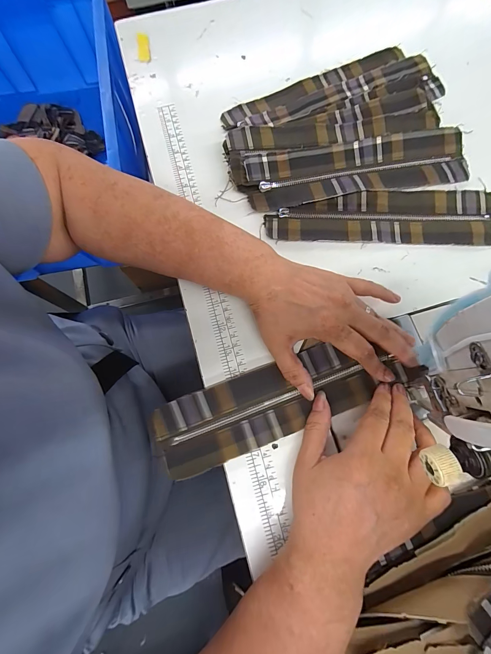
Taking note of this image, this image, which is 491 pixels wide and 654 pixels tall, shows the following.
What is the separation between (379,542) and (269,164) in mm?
373

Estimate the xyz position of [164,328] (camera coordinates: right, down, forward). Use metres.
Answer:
(-0.135, 0.003, 0.495)

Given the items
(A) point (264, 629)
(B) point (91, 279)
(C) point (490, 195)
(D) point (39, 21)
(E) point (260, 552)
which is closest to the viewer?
(A) point (264, 629)

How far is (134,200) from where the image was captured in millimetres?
267

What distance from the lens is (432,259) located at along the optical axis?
12.78 inches

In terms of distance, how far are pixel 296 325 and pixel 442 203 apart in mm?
238

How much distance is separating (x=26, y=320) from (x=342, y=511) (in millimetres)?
305

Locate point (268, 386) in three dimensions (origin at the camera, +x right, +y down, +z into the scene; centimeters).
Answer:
(2.3, 5.8, 29.1)

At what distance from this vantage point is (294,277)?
0.28 metres

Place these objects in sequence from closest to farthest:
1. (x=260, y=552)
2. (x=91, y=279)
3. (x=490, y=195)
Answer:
(x=260, y=552), (x=490, y=195), (x=91, y=279)

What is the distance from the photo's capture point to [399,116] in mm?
356

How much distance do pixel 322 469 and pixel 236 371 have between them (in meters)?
0.12

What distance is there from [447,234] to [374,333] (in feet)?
0.53

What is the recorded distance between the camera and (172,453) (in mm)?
278

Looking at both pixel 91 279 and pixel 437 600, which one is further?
pixel 91 279

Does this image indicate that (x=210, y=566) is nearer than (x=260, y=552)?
No

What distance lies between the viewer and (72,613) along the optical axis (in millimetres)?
199

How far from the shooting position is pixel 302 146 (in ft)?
1.13

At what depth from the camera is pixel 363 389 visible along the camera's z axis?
0.947 feet

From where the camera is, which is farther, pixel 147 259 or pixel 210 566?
pixel 210 566

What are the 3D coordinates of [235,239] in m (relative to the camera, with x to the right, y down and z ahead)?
(-0.009, -0.081, 0.275)

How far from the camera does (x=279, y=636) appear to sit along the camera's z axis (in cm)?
20.4

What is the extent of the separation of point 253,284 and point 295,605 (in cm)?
24.5
